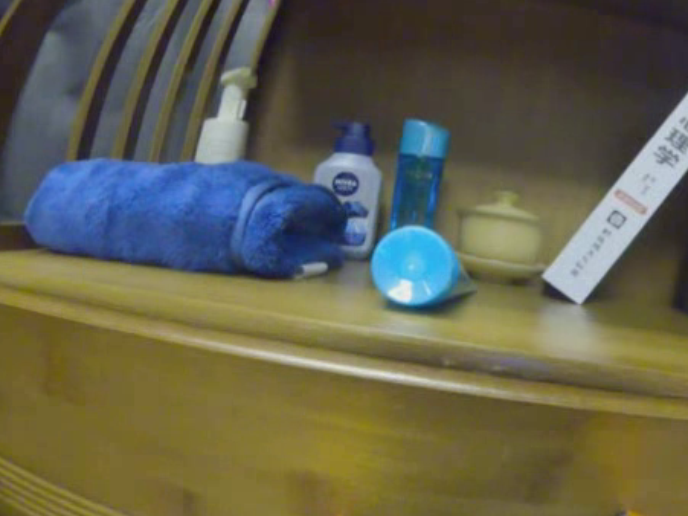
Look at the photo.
Please estimate how far the rolled blue towel at pixel (x=179, y=216) lies from the white book at pixel (x=656, y=176).
A. 0.53 m B. 0.28 m
B
Tell me how far into the scene the white book at pixel (x=656, y=176) sits, measured from the camera.
A. 0.28 m B. 0.15 m
A
Does the dark cap at pixel (x=354, y=138) or the rolled blue towel at pixel (x=179, y=216) sit farther from the camera?
A. the rolled blue towel B. the dark cap
B
Let me know the depth of the tall blue bottle at pixel (x=420, y=171).
A. 0.12 m B. 0.06 m C. 0.41 m D. 0.22 m
C
Please report how much more distance separates the camera from the white pump bottle at pixel (x=226, y=121) than from the wooden cabinet at pixel (x=141, y=429).
A. 0.16 m B. 0.29 m
B
depth of the spot at (x=174, y=423)
A. 0.07 m B. 0.15 m C. 0.03 m
B
Distance of the small lidded ceramic jar at pixel (x=501, y=232) from the lens?
A. 0.22 m B. 0.13 m C. 0.37 m D. 0.64 m
C
